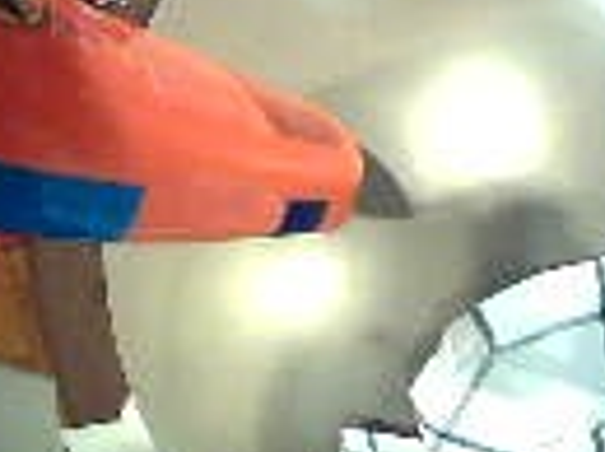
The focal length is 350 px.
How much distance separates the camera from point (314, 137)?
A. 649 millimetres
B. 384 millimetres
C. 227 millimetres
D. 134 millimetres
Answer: D
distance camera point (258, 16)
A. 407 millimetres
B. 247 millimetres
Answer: B
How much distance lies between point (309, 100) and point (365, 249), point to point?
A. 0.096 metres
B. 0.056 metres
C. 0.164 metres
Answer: A
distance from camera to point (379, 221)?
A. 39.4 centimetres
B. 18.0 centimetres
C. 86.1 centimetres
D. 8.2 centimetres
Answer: B
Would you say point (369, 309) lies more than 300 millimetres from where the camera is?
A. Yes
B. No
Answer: B
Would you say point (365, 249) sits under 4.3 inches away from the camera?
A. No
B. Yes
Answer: A
